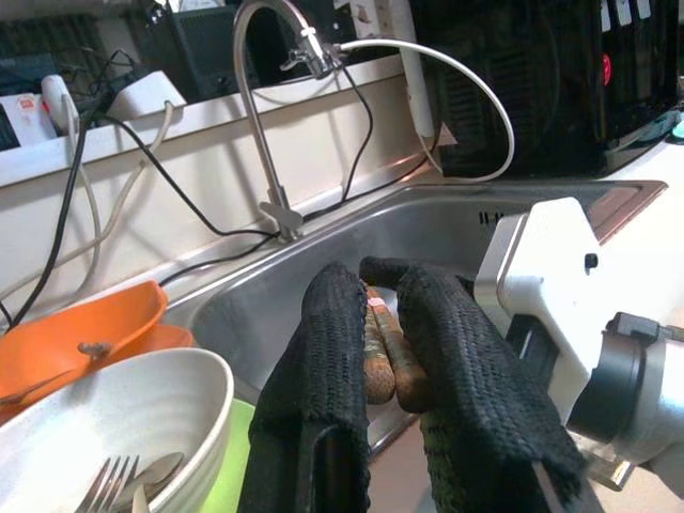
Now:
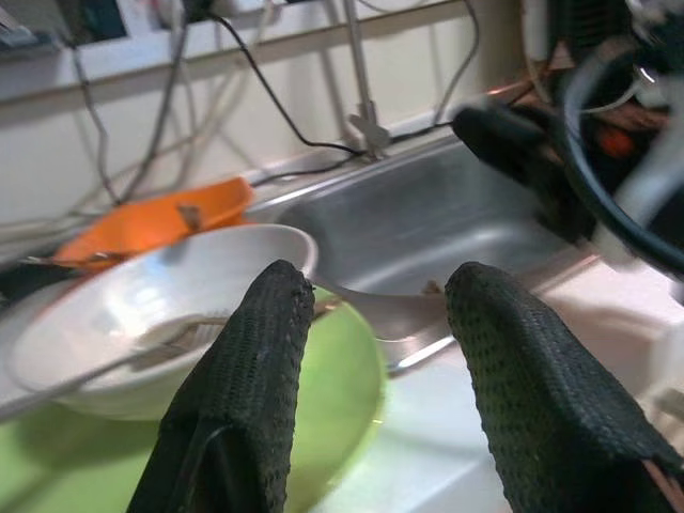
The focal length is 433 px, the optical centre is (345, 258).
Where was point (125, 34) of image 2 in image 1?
[16, 144]
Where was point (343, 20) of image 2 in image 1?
[245, 114]
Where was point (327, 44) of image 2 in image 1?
[232, 136]
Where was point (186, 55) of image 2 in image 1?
[85, 158]
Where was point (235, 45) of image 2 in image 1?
[136, 145]
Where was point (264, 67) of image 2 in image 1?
[169, 163]
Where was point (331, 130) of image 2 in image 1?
[243, 217]
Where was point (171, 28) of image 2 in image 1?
[67, 133]
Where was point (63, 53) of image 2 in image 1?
out of view
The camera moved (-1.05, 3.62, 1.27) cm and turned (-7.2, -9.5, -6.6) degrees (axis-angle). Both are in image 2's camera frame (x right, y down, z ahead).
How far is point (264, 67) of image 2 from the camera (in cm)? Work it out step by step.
In image 1: (169, 163)
Lens distortion: small
Without the rotation = (169, 163) rotated by (7.2, 9.5, 6.6) degrees = (258, 95)
Shift in y = 95 - 67 = 28 px
Pixels from centre = 95 - 258 = -163 px
Depth = (focal length · move down - pixels from centre · move ahead) / shift = (433 · 3.62 - (-163) · 1.27) / 28 = (1567.46 - (-207.01)) / 28 = 1774.47 / 28 = 63.4 cm
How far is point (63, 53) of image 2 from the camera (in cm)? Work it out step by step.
In image 1: out of view, so can't triangulate
Estimated depth ≈ 50.1 cm
